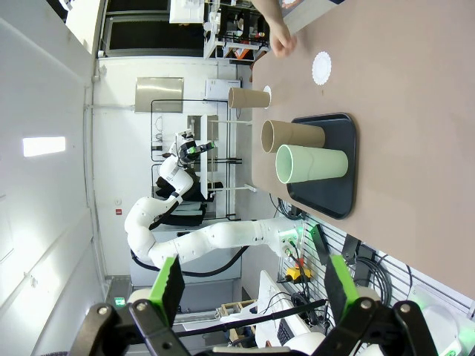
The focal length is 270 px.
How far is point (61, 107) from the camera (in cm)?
285.0
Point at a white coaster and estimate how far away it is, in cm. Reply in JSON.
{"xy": [322, 62], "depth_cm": 66.7}
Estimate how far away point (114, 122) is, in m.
4.051
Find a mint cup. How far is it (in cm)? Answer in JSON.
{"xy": [299, 163], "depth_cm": 55.0}
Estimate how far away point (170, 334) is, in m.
0.073
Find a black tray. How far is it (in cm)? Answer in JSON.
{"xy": [330, 196], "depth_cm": 67.9}
